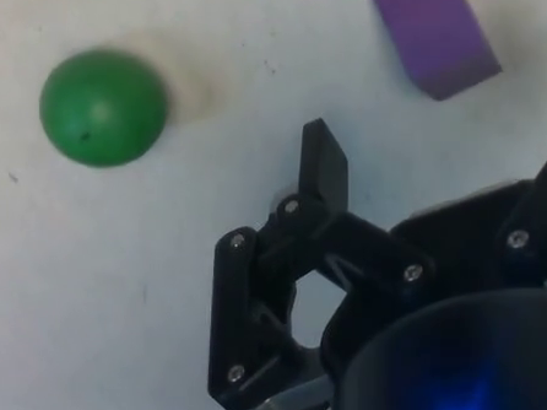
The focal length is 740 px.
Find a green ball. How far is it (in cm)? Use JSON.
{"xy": [103, 101], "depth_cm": 26.1}
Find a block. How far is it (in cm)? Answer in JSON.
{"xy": [444, 50], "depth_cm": 26.0}
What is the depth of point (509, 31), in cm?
28.4
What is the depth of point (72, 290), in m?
0.368
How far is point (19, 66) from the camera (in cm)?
29.4
